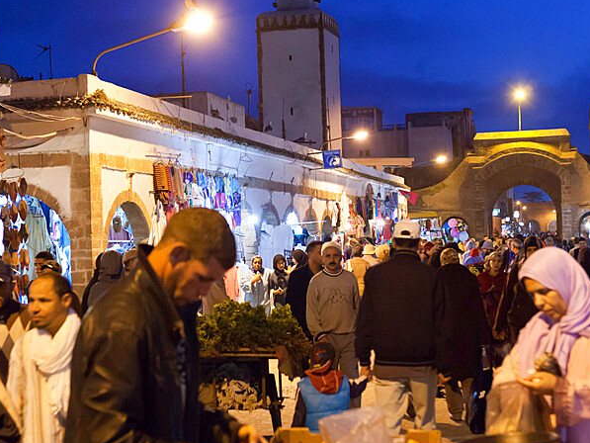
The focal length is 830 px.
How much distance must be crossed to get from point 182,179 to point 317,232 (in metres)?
9.86

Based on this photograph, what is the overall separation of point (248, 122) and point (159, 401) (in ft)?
121

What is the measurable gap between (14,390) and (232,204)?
13253 mm

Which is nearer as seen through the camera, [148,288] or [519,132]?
[148,288]

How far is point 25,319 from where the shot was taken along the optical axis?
17.6 ft

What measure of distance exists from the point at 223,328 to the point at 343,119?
179 feet

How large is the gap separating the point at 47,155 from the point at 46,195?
1.97ft

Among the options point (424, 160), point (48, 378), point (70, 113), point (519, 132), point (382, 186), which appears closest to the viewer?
point (48, 378)

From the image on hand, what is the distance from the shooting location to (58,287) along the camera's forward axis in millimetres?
4432

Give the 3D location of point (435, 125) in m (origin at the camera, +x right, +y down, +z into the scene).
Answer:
(10.00, -6.87, 59.49)

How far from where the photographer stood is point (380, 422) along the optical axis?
2970mm

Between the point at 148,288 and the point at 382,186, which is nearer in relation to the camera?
the point at 148,288

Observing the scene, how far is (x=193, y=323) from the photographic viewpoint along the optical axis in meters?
2.96

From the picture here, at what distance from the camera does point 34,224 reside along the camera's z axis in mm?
13121

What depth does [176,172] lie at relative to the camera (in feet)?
48.2

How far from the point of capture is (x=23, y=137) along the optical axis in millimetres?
12083

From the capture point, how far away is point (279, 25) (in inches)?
1656

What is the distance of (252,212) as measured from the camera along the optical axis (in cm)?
1938

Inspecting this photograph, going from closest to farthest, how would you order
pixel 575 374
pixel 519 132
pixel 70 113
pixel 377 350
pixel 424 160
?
pixel 575 374 < pixel 377 350 < pixel 70 113 < pixel 519 132 < pixel 424 160

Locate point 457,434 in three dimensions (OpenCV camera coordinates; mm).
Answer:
(1564, 2057, 8028)

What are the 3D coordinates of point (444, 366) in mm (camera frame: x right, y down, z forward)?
(1134, 1102, 6327)

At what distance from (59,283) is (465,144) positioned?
182 ft

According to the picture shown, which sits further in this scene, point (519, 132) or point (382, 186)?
point (519, 132)
